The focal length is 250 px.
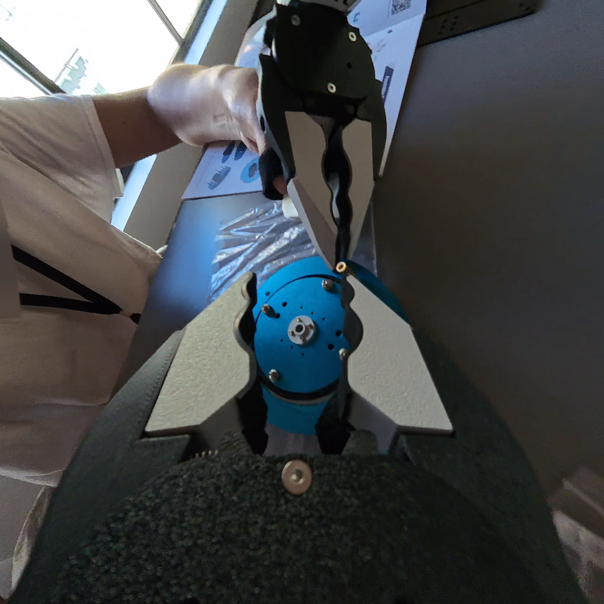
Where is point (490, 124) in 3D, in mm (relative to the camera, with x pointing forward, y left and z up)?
(193, -143, 135)

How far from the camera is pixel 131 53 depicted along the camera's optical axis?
1834 millimetres

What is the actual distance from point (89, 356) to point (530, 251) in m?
0.474

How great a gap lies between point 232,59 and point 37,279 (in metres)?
2.972

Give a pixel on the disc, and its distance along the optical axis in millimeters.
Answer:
[294, 359], 169 millimeters

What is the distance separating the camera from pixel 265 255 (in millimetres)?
251

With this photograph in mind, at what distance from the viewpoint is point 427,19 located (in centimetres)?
26.6

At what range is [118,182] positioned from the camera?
413 millimetres

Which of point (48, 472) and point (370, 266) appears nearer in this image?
point (370, 266)

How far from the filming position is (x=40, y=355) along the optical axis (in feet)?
0.977

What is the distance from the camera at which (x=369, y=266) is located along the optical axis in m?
0.197

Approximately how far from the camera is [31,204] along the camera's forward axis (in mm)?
309

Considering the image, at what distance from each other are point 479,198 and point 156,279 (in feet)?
1.137

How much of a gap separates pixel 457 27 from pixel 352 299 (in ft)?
1.050

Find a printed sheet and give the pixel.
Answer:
[222, 173]

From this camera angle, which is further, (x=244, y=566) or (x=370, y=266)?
(x=370, y=266)

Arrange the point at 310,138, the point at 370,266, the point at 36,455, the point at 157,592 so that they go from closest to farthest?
the point at 157,592
the point at 310,138
the point at 370,266
the point at 36,455

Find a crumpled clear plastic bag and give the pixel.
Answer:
[261,235]

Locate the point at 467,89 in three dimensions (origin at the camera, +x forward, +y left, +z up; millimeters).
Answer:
(214, -139, 180)

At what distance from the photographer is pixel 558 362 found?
0.423 ft
